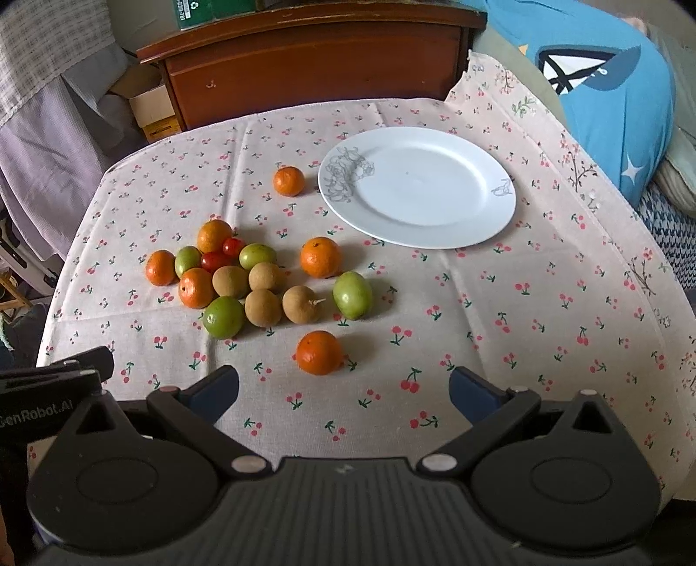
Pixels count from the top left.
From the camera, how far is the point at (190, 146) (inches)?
15.5 in or so.
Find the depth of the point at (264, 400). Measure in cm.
Roughly 20.4 cm from the viewpoint.
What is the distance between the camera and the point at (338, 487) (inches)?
Around 2.0 in.
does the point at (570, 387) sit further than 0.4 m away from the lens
No
